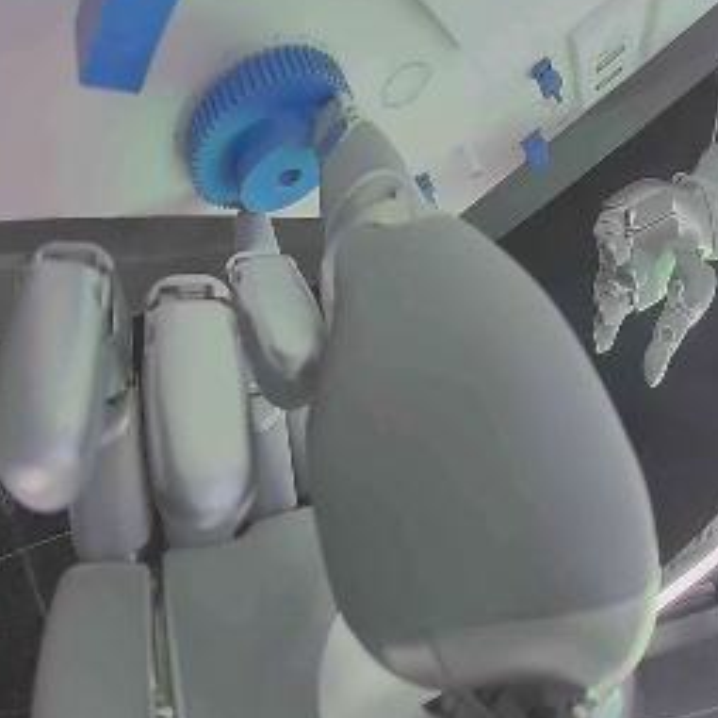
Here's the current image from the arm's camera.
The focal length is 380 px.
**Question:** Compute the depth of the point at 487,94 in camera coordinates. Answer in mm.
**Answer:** About 182 mm.

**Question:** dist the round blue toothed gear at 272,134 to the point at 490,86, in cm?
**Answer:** About 14 cm.

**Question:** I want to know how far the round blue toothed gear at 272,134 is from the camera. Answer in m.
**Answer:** About 0.10 m.

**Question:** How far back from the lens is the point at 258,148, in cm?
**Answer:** About 10 cm.

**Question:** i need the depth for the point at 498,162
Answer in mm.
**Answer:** About 296 mm.

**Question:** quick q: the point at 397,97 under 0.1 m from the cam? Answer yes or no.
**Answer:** No.

